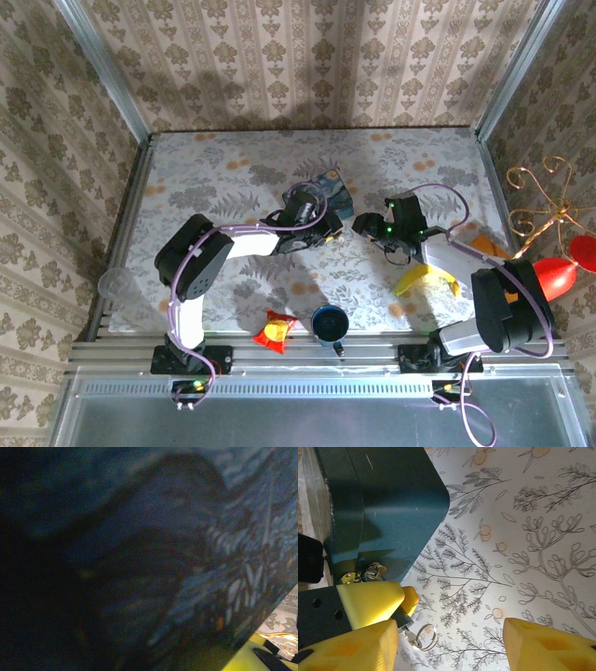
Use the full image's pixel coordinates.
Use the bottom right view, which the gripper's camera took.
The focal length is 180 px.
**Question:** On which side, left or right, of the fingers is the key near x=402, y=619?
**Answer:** left

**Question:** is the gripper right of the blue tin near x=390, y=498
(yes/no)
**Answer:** Yes.

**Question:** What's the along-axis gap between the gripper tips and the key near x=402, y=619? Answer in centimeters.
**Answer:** 3.4

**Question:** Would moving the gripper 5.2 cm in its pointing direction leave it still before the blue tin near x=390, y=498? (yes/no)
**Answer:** No.

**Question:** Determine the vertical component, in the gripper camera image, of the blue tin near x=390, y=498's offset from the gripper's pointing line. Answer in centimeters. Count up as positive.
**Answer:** 6.1

